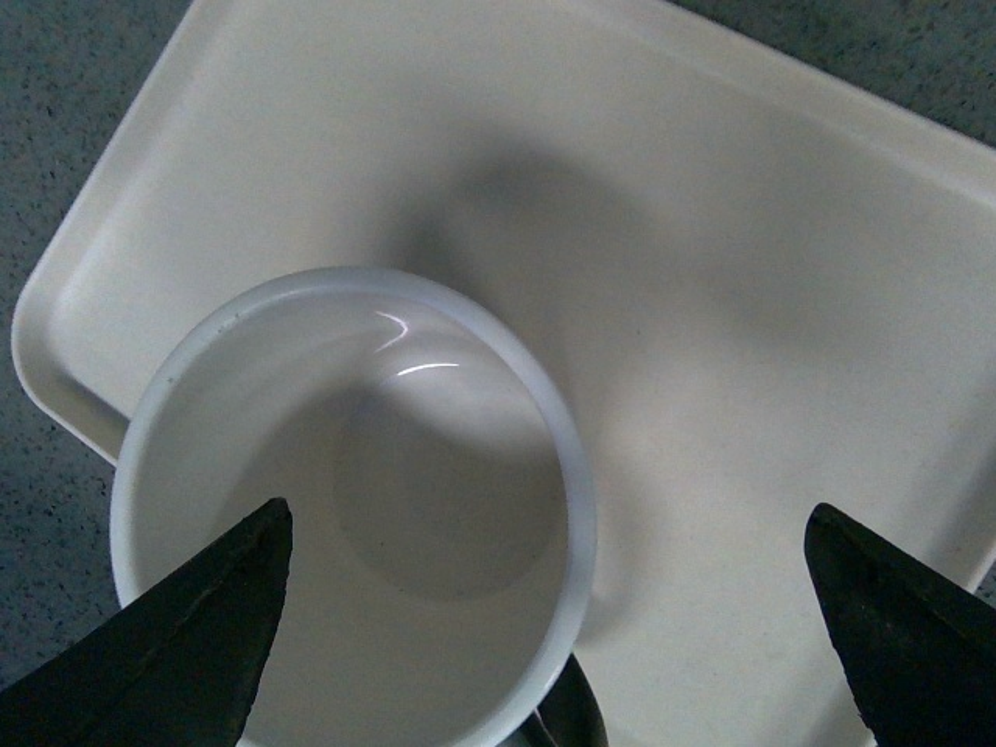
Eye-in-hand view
Prompt: Are the gripper fingertips closer than 0.068 m to the mug at (x=354, y=392)?
Response: Nope

